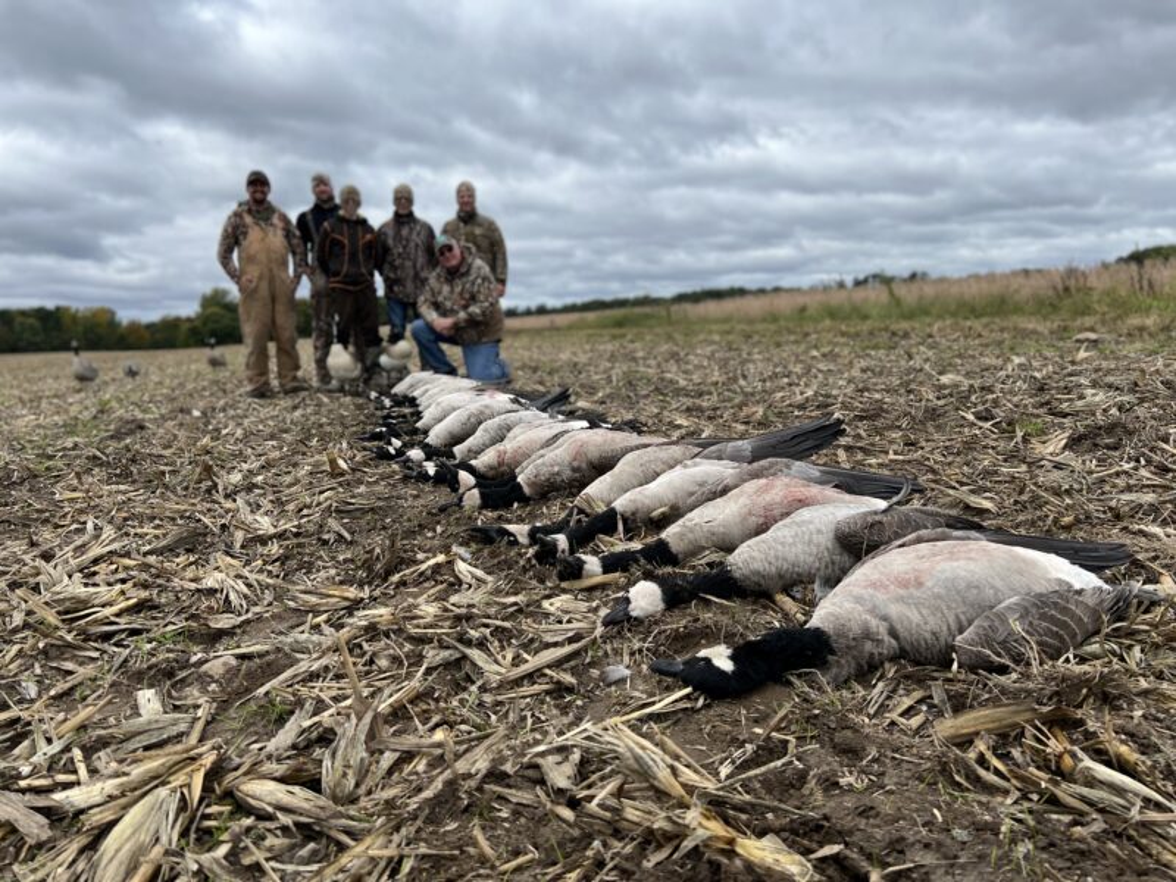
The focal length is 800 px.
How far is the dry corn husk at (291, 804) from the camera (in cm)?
230.1
